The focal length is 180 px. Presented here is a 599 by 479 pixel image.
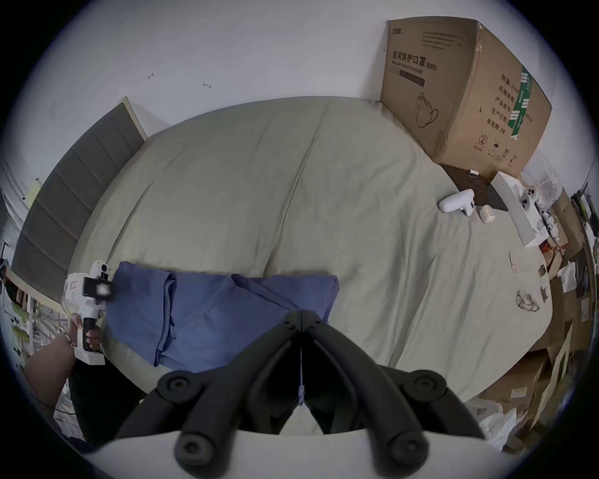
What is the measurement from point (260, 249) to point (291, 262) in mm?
59

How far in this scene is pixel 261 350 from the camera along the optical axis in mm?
67

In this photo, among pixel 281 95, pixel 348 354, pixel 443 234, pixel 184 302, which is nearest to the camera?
pixel 348 354

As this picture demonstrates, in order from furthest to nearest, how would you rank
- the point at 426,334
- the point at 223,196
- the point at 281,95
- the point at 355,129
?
1. the point at 281,95
2. the point at 355,129
3. the point at 223,196
4. the point at 426,334

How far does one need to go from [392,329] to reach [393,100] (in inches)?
35.68

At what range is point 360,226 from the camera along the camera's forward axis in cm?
30.2

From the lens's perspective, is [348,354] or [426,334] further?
[426,334]

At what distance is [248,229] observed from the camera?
314 millimetres

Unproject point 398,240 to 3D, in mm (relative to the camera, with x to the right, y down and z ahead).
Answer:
(174, 2, 282)

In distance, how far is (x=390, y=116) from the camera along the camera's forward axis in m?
0.58

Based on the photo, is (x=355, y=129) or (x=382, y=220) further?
(x=355, y=129)

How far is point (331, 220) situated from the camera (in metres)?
0.31

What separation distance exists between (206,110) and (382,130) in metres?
0.95

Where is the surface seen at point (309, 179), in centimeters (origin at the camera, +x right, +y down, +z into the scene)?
(2.3, -13.0, 36.9)

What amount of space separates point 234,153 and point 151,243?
0.33 metres

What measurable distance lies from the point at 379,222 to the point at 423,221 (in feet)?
0.33

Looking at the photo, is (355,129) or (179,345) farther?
(355,129)

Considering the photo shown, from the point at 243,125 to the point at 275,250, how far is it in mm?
547

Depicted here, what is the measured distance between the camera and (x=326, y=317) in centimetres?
22.8

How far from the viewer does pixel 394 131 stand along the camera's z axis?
1.623ft

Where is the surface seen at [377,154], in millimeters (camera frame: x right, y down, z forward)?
(211, -232, 415)

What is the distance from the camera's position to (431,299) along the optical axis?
0.22 meters

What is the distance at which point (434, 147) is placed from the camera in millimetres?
396
